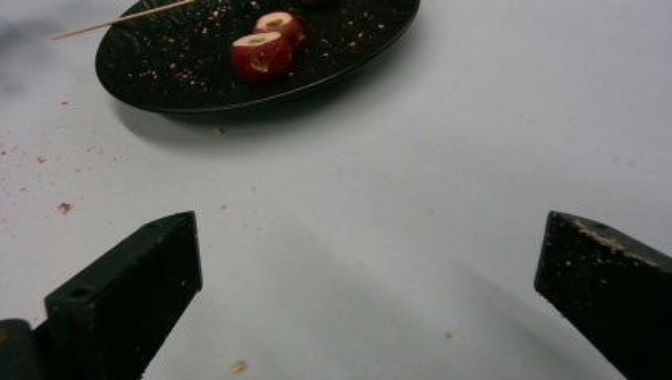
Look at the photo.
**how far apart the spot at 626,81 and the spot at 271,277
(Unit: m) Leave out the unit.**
0.192

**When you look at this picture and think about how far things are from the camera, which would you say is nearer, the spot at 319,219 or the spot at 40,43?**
spot at 319,219

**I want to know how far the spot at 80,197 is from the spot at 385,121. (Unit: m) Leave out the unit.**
0.158

